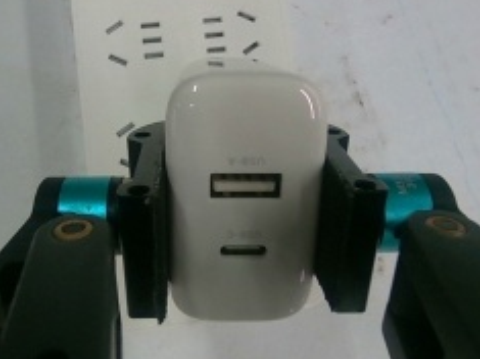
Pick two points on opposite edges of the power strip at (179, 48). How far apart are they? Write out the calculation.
Actual size ≈ 8.3 cm
Endpoints: (78, 58), (286, 38)
Apparent size = √((286 − 78)² + (58 − 38)²) = 209 px
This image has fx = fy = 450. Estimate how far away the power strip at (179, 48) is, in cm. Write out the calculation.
Depth = focal length × actual size / apparent size = 450 × 8.3 / 209 = 17.9 cm
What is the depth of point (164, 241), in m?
0.093
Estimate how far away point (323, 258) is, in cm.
9.7
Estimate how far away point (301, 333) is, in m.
0.197
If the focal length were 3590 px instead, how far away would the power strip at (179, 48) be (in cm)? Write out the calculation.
Depth = focal length × actual size / apparent size = 3590 × 8.3 / 209 = 142.6 cm
